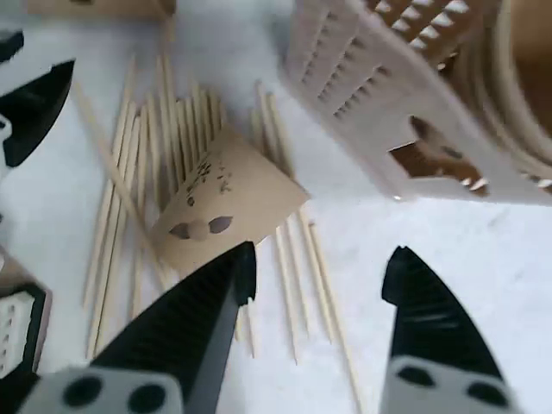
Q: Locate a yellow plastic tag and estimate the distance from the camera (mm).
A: I can't tell, because I don't see any yellow plastic tag.
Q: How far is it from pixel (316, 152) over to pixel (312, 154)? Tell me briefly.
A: The segment joining pixel (316, 152) and pixel (312, 154) has a length of 4 millimeters.
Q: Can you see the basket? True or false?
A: True.
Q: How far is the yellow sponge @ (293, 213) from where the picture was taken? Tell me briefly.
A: I can't see the yellow sponge here.
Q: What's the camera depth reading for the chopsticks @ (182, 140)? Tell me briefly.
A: The chopsticks @ (182, 140) sits 293 millimeters from the camera.
